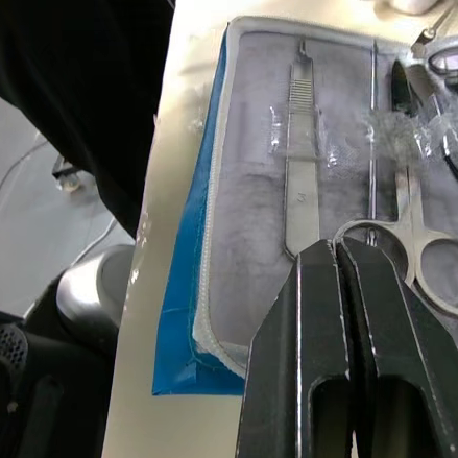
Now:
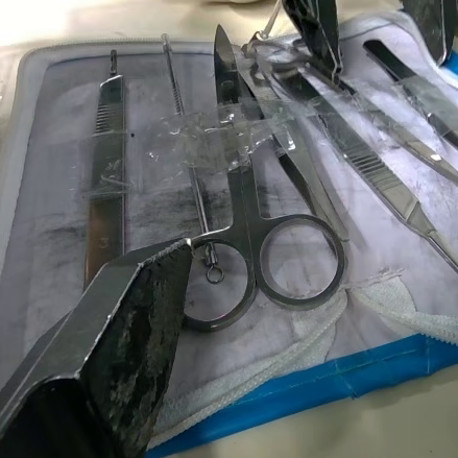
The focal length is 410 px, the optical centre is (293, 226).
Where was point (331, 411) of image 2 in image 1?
out of view
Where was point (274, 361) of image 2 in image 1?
hidden
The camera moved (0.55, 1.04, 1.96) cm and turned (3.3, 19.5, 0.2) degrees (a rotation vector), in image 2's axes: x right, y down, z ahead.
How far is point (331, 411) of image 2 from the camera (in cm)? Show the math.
Match in image 1: out of view, so can't triangulate
Depth ~ 7.8 cm
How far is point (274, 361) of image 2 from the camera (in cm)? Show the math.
Match in image 1: hidden, so can't triangulate
Depth ~ 8.4 cm
